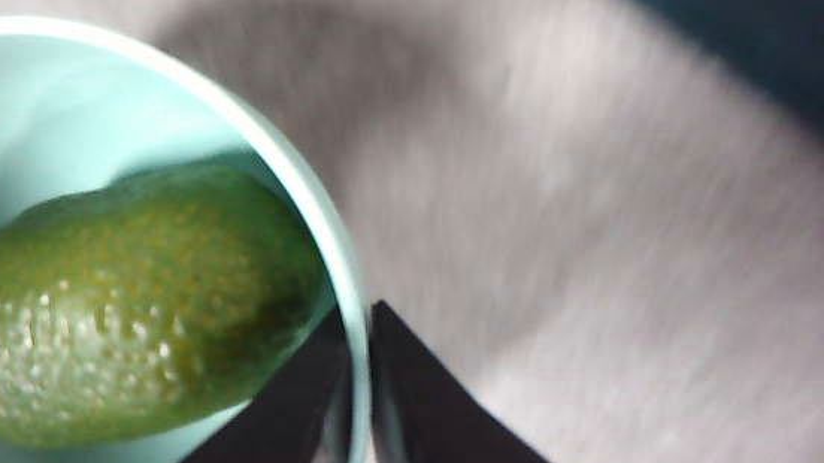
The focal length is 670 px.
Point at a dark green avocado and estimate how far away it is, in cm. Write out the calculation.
Position in the image: (130, 308)
Edge pixels: (99, 191), (173, 427)
Size in pixels = √((173 - 99)² + (427 - 191)²) = 247 px
Real size ≈ 4.8 cm
Depth = focal length · real size / size in pixels = 670 · 4.8 / 247 = 13.0 cm
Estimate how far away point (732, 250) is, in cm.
15.0
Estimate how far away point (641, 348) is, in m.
0.158
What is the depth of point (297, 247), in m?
0.134
